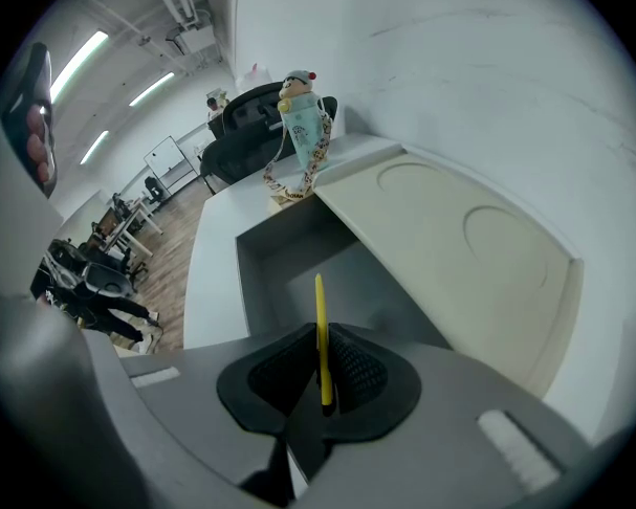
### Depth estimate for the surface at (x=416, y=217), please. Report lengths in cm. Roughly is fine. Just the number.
11

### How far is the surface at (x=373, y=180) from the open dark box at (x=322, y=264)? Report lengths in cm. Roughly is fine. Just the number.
11

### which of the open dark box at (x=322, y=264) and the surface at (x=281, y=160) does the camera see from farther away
surface at (x=281, y=160)

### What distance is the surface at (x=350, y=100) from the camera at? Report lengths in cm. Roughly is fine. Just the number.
41

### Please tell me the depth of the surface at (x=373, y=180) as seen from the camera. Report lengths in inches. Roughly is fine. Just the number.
6

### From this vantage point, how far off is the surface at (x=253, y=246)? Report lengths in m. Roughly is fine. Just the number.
0.19

